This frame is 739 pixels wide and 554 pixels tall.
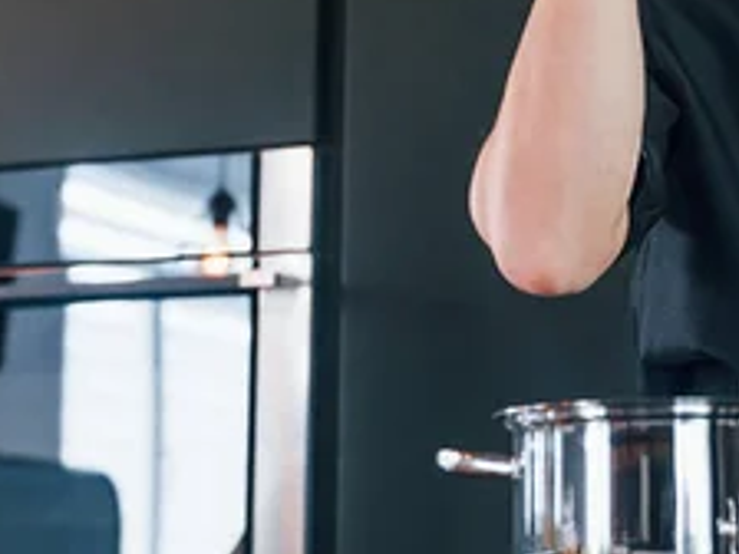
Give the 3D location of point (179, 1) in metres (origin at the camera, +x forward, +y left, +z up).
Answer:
(2.29, 0.20, 0.30)

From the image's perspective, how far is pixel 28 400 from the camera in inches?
92.2

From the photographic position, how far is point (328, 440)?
216 centimetres

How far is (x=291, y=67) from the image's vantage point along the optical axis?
221 centimetres

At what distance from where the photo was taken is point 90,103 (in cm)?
233

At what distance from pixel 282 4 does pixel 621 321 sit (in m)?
0.51

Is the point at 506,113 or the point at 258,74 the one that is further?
the point at 258,74

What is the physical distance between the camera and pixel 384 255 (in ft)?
7.05

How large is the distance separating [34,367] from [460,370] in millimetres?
508

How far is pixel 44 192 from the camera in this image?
233 cm

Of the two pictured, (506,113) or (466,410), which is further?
(466,410)

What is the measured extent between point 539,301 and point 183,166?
428 millimetres

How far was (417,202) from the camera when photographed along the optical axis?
7.02 feet

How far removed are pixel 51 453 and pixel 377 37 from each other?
0.58m

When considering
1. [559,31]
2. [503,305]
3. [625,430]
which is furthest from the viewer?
[503,305]

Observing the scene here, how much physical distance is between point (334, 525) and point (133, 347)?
31cm

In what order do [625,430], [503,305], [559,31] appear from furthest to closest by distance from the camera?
[503,305]
[559,31]
[625,430]

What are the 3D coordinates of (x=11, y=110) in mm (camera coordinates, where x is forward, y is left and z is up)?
(2371, 394, 185)

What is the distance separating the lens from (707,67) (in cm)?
153

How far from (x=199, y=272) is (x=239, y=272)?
5 centimetres

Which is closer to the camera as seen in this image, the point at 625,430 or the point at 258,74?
the point at 625,430

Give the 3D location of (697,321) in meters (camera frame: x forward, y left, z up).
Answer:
(1.46, -0.23, -0.03)

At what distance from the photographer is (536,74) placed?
1218mm
